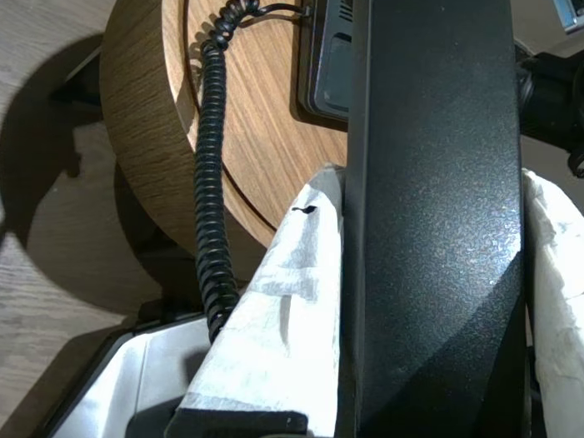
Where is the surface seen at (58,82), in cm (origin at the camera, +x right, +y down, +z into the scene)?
(-37.3, -22.4, 94.1)

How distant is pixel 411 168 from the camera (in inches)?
3.98

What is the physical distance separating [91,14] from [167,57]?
679 mm

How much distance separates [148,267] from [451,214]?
979 mm

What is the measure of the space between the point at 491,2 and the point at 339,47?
1.063 ft

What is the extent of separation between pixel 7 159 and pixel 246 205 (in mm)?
641

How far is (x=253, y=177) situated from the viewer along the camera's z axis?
1.372ft

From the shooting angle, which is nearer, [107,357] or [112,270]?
[107,357]

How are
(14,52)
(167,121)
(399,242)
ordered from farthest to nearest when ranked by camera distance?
1. (14,52)
2. (167,121)
3. (399,242)

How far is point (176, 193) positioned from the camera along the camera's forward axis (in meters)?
0.43

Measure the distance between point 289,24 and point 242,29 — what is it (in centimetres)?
4.2

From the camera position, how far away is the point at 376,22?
0.361 feet

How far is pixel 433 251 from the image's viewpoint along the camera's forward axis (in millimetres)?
97

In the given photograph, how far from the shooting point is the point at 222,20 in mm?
398

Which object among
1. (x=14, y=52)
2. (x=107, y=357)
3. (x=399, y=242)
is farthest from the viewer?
(x=14, y=52)

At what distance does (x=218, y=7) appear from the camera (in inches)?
16.21

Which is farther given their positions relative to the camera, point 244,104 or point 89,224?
point 89,224

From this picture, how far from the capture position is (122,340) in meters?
0.71

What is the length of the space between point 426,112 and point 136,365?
67.8cm

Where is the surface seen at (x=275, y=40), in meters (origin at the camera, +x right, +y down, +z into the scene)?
(-0.012, -0.143, 0.434)

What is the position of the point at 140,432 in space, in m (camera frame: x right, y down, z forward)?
(-0.185, 0.266, 0.711)

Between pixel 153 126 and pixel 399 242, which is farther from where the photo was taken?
pixel 153 126

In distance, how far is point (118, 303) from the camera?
1.00 meters
